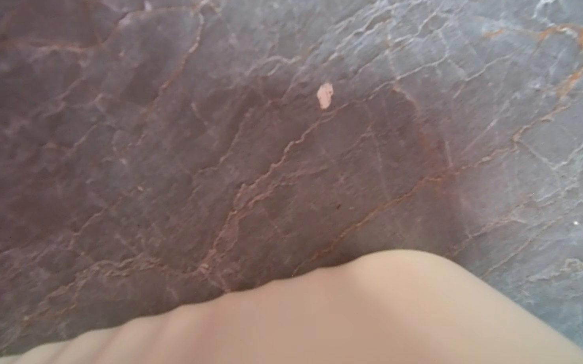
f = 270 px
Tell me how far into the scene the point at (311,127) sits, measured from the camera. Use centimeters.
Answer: It's 8.7cm away.
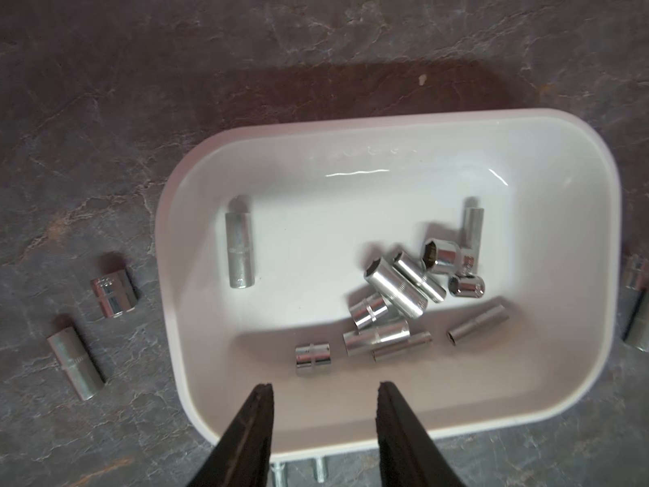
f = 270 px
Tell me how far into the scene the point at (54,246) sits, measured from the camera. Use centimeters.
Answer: It's 18.7cm away.
